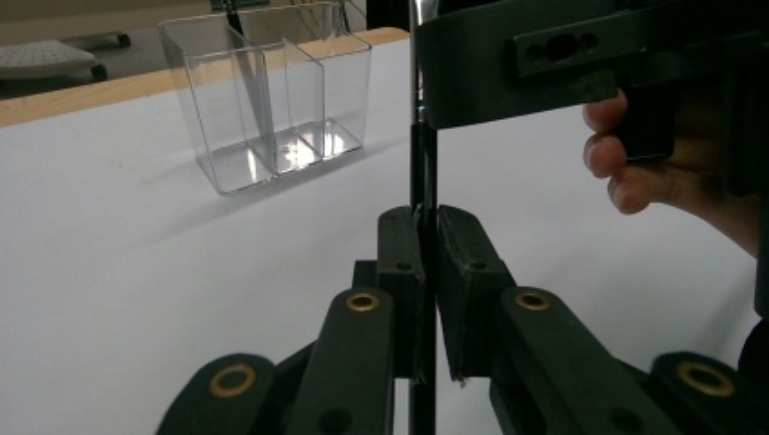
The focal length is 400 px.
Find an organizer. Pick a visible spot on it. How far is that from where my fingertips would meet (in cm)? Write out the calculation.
Where the fingertips would meet: at (418, 243), depth ≈ 11.4 cm
Organizer: at (272, 80), depth ≈ 25.0 cm
Forward = object depth − fingertip depth = 25.0 − 11.4 = 13.6 cm
Right of the fingertips ≈ -8.1 cm
Down from the fingertips ≈ -9.5 cm
Straight-line distance = √(forward² + right² + down²) = √(13.6² + (-8.1)² + (-9.5)²) = 18.5 cm
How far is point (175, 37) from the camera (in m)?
0.25
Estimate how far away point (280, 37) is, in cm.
30.1
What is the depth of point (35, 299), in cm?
21.2
